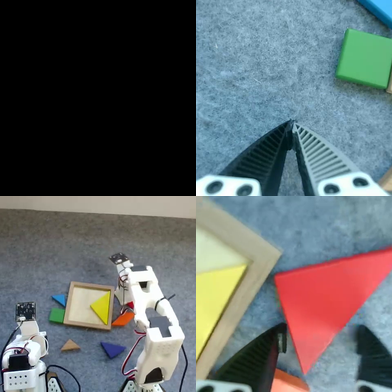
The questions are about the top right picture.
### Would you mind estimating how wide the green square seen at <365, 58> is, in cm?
3.6 cm

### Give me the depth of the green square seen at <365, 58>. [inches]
4.9 in

